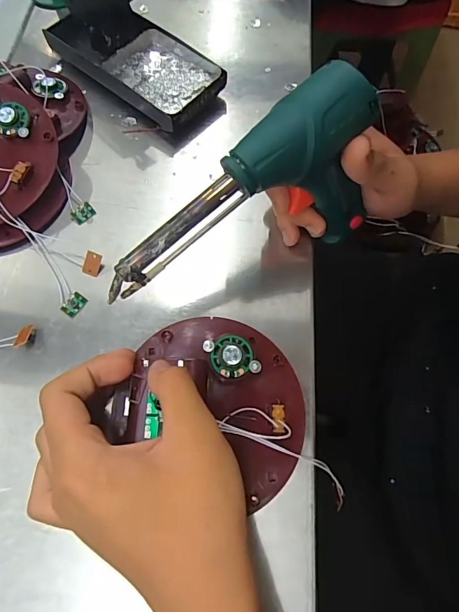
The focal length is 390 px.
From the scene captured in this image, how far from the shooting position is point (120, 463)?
0.19m

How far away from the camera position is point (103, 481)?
18.5 centimetres

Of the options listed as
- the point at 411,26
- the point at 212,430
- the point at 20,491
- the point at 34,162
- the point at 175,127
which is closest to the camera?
the point at 212,430

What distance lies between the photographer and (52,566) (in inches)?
9.52

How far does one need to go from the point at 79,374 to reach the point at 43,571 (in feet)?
0.38

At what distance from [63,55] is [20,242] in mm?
200

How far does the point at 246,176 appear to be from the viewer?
205 millimetres

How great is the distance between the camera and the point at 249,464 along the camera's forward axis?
257 mm

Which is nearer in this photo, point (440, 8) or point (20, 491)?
point (20, 491)

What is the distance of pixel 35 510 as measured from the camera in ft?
0.76

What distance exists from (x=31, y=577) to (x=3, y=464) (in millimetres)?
64

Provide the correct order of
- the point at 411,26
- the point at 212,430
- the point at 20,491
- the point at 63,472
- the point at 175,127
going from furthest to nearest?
1. the point at 411,26
2. the point at 175,127
3. the point at 20,491
4. the point at 212,430
5. the point at 63,472

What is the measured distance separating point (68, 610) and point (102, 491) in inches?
4.16

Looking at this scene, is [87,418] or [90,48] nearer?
[87,418]

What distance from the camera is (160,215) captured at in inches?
12.28

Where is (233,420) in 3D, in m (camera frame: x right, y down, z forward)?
(0.002, 0.071, 0.260)

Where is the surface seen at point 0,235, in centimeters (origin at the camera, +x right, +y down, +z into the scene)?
(-17.7, -5.5, 29.1)

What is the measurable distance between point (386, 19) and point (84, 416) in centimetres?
101.3

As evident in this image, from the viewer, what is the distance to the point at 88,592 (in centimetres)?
23.9

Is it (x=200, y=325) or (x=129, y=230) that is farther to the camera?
(x=129, y=230)

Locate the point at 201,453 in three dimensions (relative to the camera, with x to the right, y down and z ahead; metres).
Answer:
(-0.014, 0.069, 0.197)

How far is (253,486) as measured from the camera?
256 mm

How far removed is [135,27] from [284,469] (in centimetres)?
39.0
